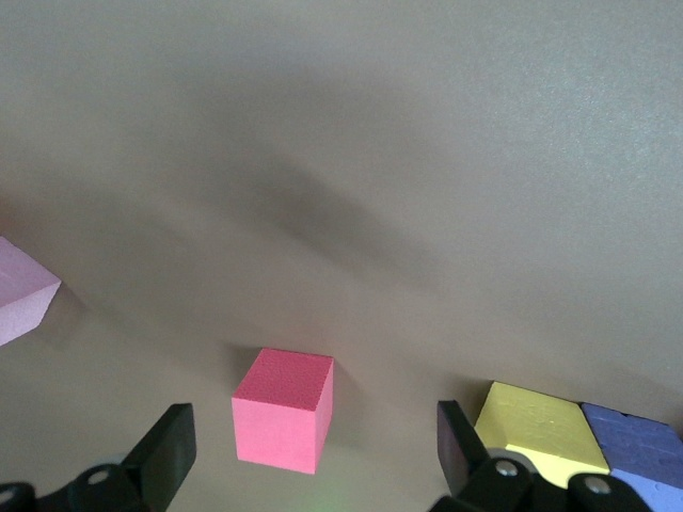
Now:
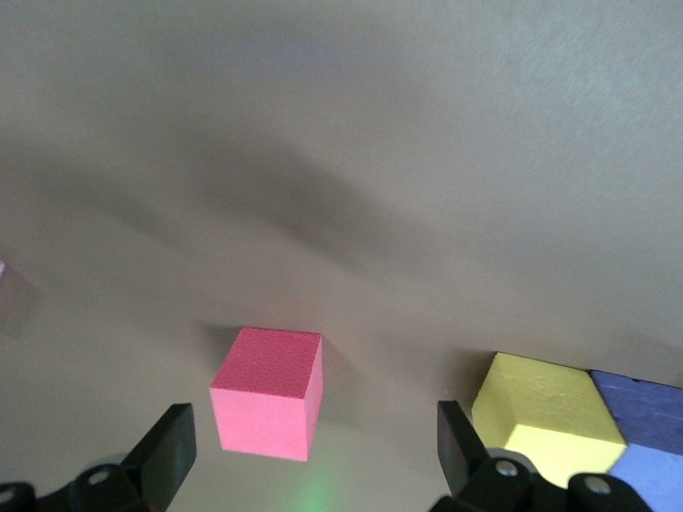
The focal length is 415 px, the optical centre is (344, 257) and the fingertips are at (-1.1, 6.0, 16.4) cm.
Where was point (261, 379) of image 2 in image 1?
[277, 392]
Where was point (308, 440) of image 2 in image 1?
[317, 454]
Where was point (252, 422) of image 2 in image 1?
[266, 433]
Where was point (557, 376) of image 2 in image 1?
[549, 405]
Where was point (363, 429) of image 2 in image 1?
[369, 451]
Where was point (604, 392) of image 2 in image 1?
[592, 422]
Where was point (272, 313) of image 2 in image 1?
[291, 336]
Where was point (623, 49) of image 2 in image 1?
[591, 120]
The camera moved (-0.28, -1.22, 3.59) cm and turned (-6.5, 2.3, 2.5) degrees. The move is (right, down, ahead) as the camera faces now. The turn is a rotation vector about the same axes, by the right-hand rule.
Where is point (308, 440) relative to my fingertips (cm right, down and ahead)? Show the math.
Match in image 1: (317, 454)
Lens distortion: small
With the camera's turn undone = (317, 454) rotated by (6.5, -2.3, -2.5) degrees = (309, 401)
Disparity in y = 401 - 440 = -39 px
Pixels from centre = 401 - 257 = 144 px
Depth = (focal length * move down - pixels from centre * move ahead) / disparity = (415 * (-1.22) - 144 * 3.59) / (-39) = (-506.3 - 516.96) / (-39) = -1023.26 / (-39) = 26.2 cm
Right of the camera = (x - centre x) * depth / focal length = (308 - 344) * 26.2 / 415 = -2.3 cm
Down from the camera = (y - centre y) * depth / focal length = (440 - 257) * 26.2 / 415 = 11.6 cm
Offset = (right, down, depth) - fingertips = (-2.3, 11.6, 26.2) - (-1.1, 6.0, 16.4) = (-1.2, 5.6, 9.8) cm
Between the fingers? no
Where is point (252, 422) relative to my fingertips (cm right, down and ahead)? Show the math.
Match in image 1: (266, 433)
Lens distortion: small
With the camera's turn undone = (266, 433) rotated by (6.5, -2.3, -2.5) degrees = (259, 384)
Disparity in y = 384 - 422 = -38 px
Pixels from centre = 384 - 257 = 127 px
Depth = (focal length * move down - pixels from centre * move ahead) / disparity = (415 * (-1.22) - 127 * 3.59) / (-38) = (-506.3 - 455.93) / (-38) = -962.23 / (-38) = 25.3 cm
Right of the camera = (x - centre x) * depth / focal length = (252 - 344) * 25.3 / 415 = -5.6 cm
Down from the camera = (y - centre y) * depth / focal length = (422 - 257) * 25.3 / 415 = 10.1 cm
Offset = (right, down, depth) - fingertips = (-5.6, 10.1, 25.3) - (-1.1, 6.0, 16.4) = (-4.5, 4.1, 8.9) cm
Between the fingers? no
